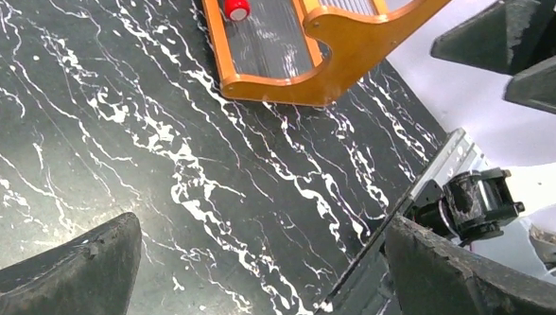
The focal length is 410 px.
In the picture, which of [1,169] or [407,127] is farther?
[407,127]

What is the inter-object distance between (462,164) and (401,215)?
9.30 inches

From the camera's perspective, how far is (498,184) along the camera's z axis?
519mm

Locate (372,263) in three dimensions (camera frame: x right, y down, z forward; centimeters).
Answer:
(12.8, 14.4, 55.4)

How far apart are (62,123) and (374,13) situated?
0.389 meters

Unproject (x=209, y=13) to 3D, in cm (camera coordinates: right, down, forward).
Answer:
(-9.4, -19.6, 56.3)

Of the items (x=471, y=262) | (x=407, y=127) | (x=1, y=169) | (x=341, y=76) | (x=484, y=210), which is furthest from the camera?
(x=407, y=127)

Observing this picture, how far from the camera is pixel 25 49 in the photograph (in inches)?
16.86

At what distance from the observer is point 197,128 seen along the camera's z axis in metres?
0.499

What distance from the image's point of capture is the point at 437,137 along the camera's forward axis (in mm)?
779

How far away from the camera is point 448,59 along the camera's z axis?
297mm

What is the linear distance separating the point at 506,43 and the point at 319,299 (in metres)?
0.333

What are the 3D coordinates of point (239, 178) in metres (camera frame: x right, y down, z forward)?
(-0.047, 0.026, 0.501)

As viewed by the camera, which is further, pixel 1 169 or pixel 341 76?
pixel 341 76

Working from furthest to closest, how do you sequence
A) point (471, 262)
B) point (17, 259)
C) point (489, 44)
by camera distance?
point (17, 259) → point (489, 44) → point (471, 262)

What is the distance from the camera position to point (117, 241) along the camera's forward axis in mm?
123

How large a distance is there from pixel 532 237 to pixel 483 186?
354 mm

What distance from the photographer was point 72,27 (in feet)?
1.539

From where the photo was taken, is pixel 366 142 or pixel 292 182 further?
pixel 366 142

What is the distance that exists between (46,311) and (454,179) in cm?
54.2

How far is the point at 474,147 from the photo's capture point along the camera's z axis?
82.1 centimetres

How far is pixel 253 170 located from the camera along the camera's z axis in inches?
20.33

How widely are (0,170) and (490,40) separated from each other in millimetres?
421
